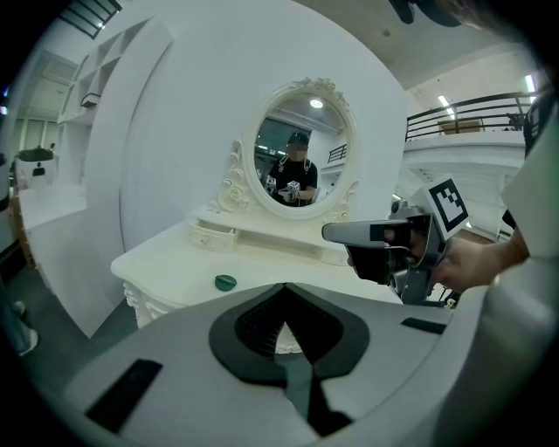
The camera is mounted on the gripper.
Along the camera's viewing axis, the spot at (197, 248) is 0.41 m out.
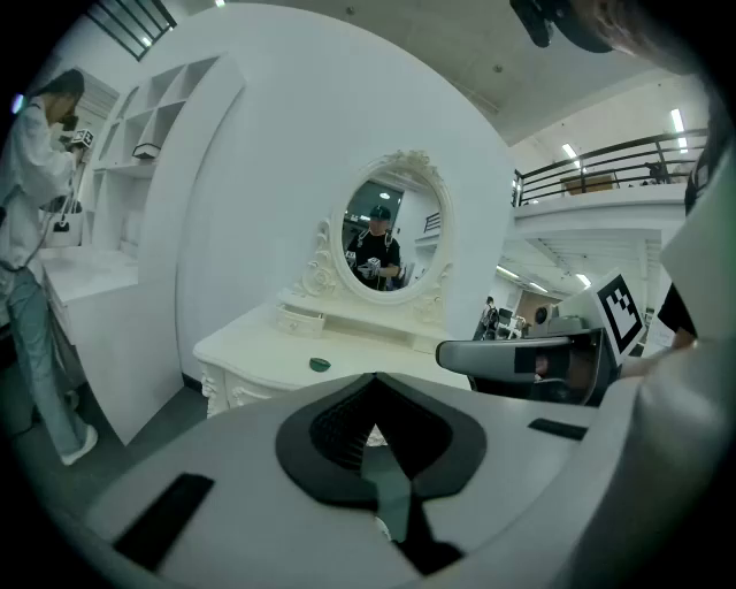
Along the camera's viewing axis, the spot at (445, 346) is 0.13 m out.
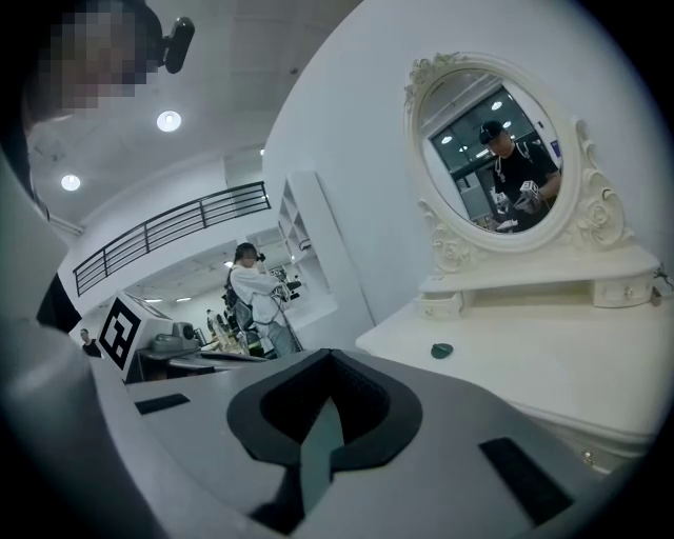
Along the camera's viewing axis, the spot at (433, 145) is 0.45 m out.
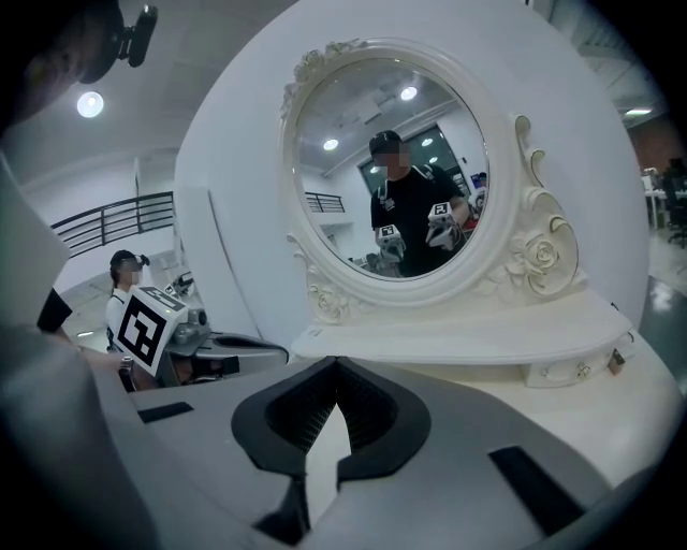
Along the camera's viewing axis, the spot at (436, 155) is 0.26 m out.
